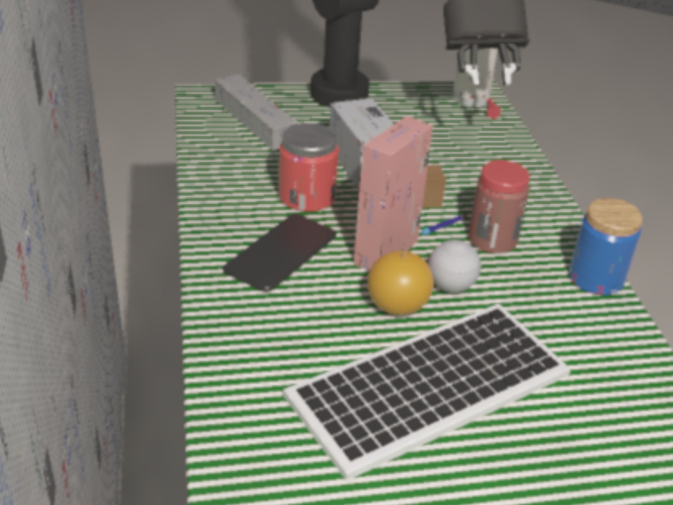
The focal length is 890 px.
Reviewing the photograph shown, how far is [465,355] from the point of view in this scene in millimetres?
1005

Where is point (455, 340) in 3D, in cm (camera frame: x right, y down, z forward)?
(13.8, 10.3, 102.4)

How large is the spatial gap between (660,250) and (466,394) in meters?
1.488

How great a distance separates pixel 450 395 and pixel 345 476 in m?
0.153

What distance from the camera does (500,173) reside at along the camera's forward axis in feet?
3.748

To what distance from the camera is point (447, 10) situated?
4.033ft

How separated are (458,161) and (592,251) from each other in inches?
13.64

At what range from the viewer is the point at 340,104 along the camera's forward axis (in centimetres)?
134.4

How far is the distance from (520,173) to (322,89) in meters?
0.459

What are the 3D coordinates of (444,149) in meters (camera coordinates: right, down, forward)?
(0.172, -0.164, 1.408)

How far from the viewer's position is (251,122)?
1.405 meters

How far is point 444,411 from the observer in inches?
36.78

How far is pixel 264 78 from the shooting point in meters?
2.913

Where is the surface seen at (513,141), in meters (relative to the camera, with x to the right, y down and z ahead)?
(0.291, -0.182, 1.441)

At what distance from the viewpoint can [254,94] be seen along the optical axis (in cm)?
143.6

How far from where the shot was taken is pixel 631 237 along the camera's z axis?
1078mm
